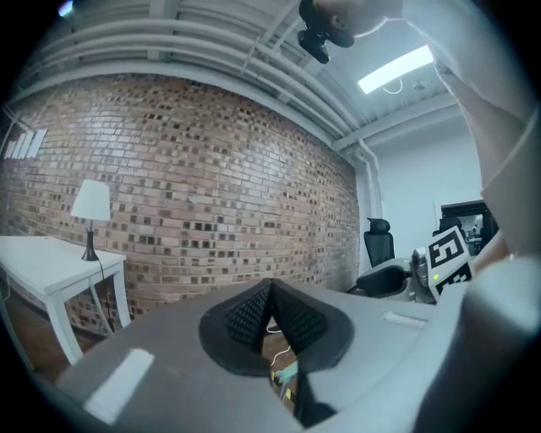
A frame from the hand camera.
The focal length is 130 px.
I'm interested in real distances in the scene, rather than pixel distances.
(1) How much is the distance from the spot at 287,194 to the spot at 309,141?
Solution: 931 mm
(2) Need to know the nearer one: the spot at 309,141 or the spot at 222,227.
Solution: The spot at 222,227
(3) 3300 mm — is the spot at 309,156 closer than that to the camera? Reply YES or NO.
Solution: YES
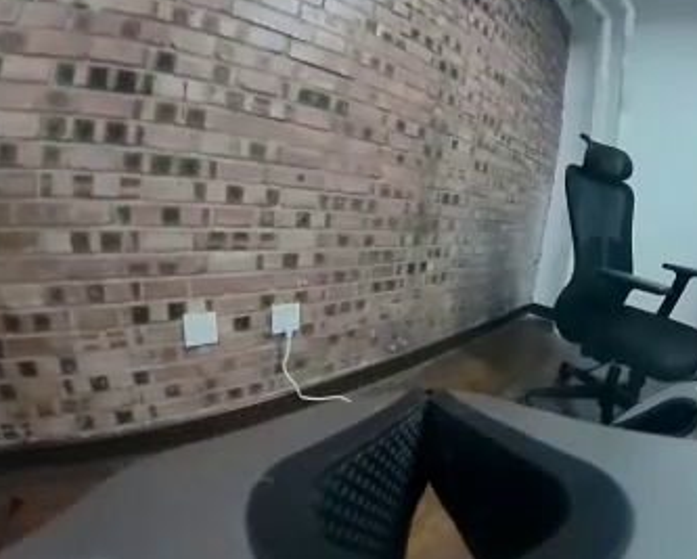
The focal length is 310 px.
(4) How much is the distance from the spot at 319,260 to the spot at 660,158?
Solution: 2113 mm
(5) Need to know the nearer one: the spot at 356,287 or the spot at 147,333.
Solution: The spot at 147,333
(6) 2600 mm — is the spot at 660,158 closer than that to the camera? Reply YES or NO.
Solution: YES
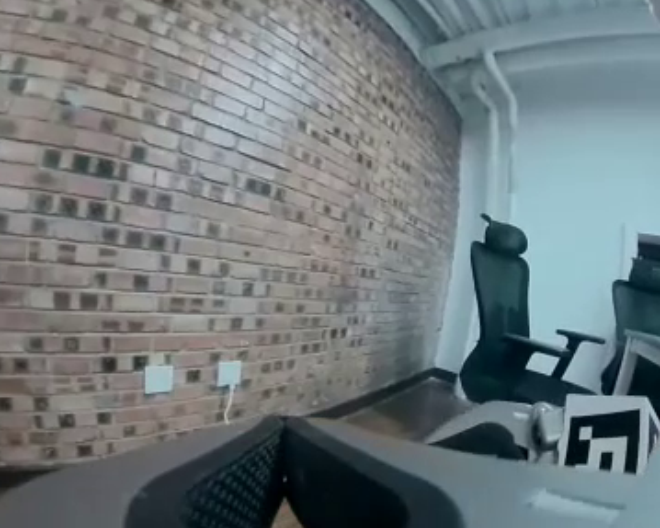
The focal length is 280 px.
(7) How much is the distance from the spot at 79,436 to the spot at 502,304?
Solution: 1713 mm
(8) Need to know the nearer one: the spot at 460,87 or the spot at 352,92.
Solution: The spot at 352,92
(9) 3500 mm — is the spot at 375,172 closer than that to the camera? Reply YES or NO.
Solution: YES
